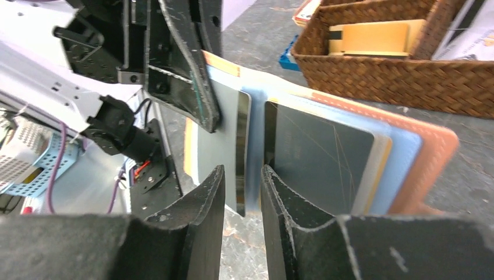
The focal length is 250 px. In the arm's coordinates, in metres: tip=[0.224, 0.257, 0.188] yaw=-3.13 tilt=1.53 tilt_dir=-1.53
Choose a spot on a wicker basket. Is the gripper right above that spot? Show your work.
Wicker basket: at (448, 87)
Going straight down, the gripper lands at: (243, 169)
Error right in the picture ≈ 0.153 m
Error up in the picture ≈ 0.110 m
Picture right, in the arm's axes = (cos(yaw), sin(yaw)) = (cos(-3.13), sin(-3.13)) = (-1.000, -0.012)
Picture up, in the arm's axes = (-sin(yaw), cos(yaw)) = (0.012, -1.000)
Move = error right × picture right + error up × picture up = 0.153 × (-1.000, -0.012) + 0.110 × (0.012, -1.000) = (-0.152, -0.112) m
Target = tip + move = (0.224, 0.257) + (-0.152, -0.112) = (0.072, 0.145) m
Length of the move = √((-0.152)² + (-0.112)²) = 0.189 m
Lined up (within 0.02 m)? 0.189 ≥ 0.02, so no
